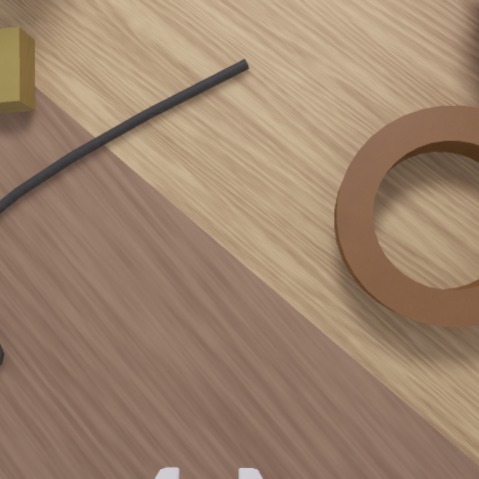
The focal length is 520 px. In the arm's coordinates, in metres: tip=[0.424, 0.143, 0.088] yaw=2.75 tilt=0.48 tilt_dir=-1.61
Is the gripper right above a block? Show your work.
Block: pixel (7, 70)
Where the gripper would land: (256, 375)
Offset right in the picture ≈ -0.150 m
Offset up in the picture ≈ 0.177 m
Picture right, in the arm's axes = (cos(yaw), sin(yaw)) = (cos(2.75), sin(2.75)) = (-0.924, 0.382)
Picture up, in the arm's axes = (-sin(yaw), cos(yaw)) = (-0.382, -0.924)
Move = offset right × picture right + offset up × picture up = -0.150 × (-0.924, 0.382) + 0.177 × (-0.382, -0.924) = (0.071, -0.221) m
Goal = tip + move = (0.424, 0.143) + (0.071, -0.221) = (0.495, -0.078) m
Length of the move = √(0.071² + (-0.221)²) = 0.232 m
Lined up (within 0.02 m)? 0.232 ≥ 0.02, so no
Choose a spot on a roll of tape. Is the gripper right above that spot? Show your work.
Roll of tape: pixel (476, 144)
Where the gripper would land: (256, 375)
Offset right in the picture ≈ 0.112 m
Offset up in the picture ≈ 0.124 m
Picture right, in the arm's axes = (cos(yaw), sin(yaw)) = (cos(2.75), sin(2.75)) = (-0.924, 0.382)
Picture up, in the arm's axes = (-sin(yaw), cos(yaw)) = (-0.382, -0.924)
Move = offset right × picture right + offset up × picture up = 0.112 × (-0.924, 0.382) + 0.124 × (-0.382, -0.924) = (-0.151, -0.072) m
Goal = tip + move = (0.424, 0.143) + (-0.151, -0.072) = (0.273, 0.071) m
Length of the move = √((-0.151)² + (-0.072)²) = 0.167 m
Lined up (within 0.02 m)? 0.167 ≥ 0.02, so no
